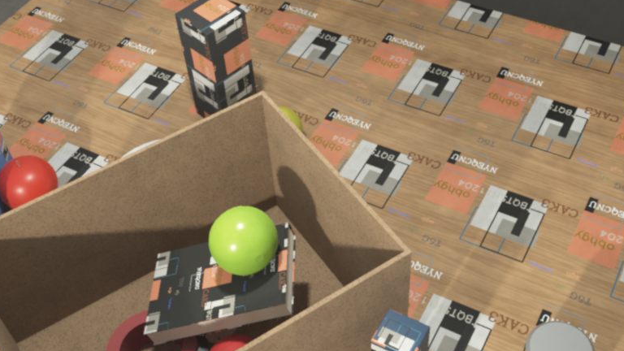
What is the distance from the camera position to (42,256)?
38.53 inches

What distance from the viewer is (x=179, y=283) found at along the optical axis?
3.284 ft

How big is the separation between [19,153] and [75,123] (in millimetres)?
96

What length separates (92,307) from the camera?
3.547ft

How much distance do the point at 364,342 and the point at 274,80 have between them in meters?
0.568

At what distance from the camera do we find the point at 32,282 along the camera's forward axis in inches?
39.27

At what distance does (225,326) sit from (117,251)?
0.191 meters

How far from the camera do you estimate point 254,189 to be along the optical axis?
1126 mm

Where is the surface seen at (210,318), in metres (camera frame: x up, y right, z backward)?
(-0.164, -0.116, -0.944)

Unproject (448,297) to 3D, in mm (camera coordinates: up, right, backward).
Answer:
(-158, 177, -1064)

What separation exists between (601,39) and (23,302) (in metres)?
0.992

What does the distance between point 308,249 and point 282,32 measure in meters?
0.471

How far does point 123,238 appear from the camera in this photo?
1.039 metres

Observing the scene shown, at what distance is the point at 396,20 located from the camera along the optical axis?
56.69 inches

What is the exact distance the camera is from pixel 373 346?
0.831m

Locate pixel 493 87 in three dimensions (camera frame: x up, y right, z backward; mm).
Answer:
(141, 291, -1317)

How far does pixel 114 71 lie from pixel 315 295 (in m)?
0.570

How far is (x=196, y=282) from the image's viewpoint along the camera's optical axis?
3.256ft
